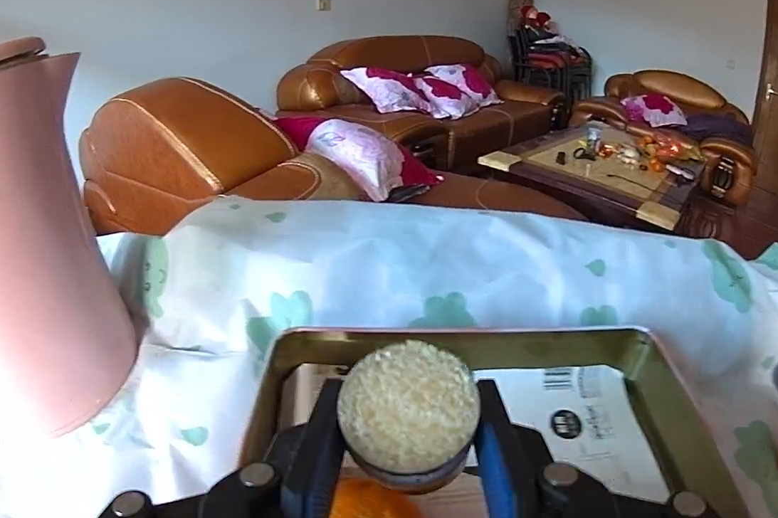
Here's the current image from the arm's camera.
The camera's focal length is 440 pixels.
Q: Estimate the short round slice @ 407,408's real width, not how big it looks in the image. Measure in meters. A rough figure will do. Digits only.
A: 0.03
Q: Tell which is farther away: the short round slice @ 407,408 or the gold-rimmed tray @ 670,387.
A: gold-rimmed tray
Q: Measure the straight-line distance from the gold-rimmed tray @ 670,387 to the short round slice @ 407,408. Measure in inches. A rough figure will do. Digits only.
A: 6
